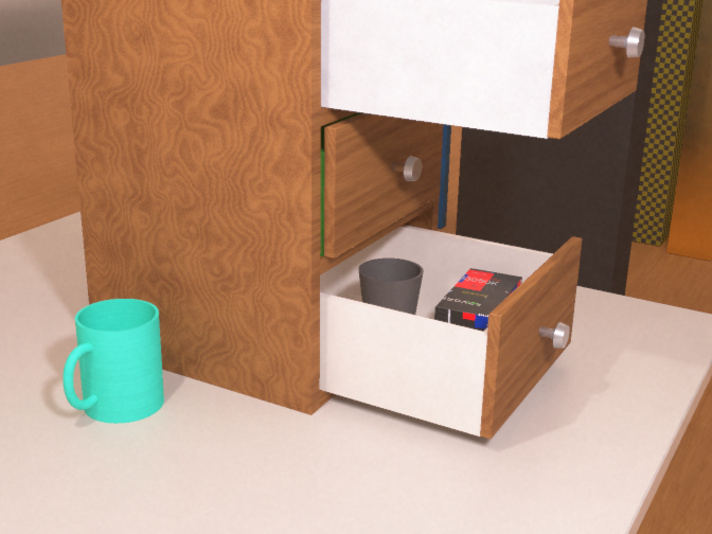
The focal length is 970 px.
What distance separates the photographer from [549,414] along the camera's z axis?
3.361ft

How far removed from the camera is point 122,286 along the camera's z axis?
1095 mm

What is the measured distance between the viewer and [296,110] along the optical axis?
904 millimetres

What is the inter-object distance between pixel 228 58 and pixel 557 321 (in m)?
0.46

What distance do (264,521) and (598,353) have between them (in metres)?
0.50

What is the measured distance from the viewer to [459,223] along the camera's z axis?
255.3 cm

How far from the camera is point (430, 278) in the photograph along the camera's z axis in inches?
47.35

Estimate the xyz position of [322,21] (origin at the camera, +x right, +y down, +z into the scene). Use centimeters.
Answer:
(-3.1, -22.6, 89.2)

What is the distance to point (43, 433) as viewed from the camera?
972 millimetres

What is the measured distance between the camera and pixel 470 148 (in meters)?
2.47

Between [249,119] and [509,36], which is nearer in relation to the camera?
[509,36]

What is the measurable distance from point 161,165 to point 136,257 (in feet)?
0.40

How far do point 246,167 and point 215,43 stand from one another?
0.401 feet

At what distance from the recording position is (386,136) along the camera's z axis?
1.01 metres

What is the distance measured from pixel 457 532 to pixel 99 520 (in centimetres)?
31.1

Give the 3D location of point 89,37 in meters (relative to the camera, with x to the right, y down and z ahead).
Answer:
(-0.276, -0.238, 1.002)

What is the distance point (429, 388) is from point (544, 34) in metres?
0.36

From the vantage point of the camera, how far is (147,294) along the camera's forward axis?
3.538ft

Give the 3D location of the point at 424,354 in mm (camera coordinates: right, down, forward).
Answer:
(67, 86, 952)
